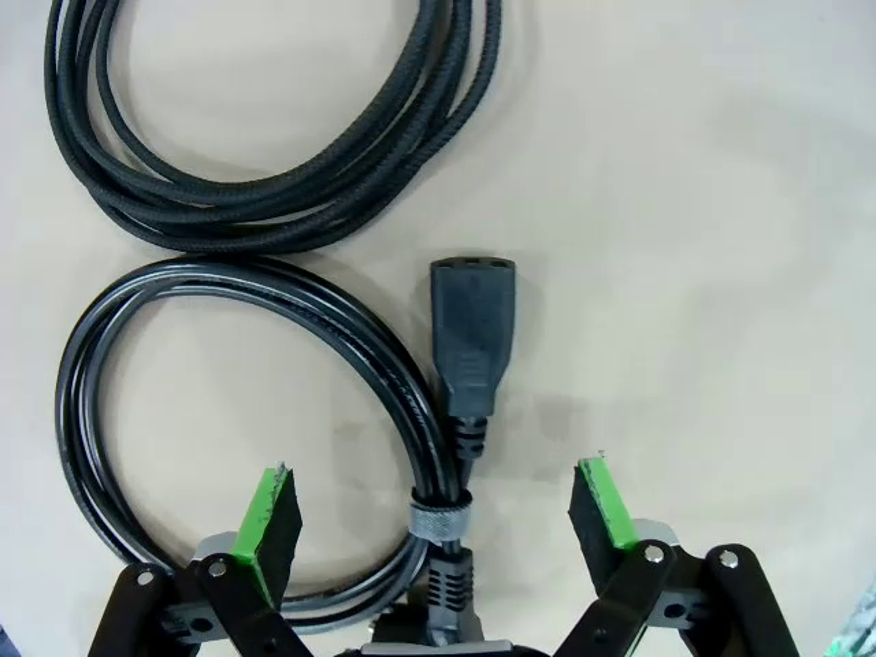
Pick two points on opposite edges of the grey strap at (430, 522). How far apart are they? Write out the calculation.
Real size ≈ 1.8 cm
Edges: (410, 521), (467, 524)
Size in the image = √((467 - 410)² + (524 - 521)²) = 57 px
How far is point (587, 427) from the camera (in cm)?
15.4
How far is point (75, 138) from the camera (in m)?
0.12
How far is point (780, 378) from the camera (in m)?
0.15
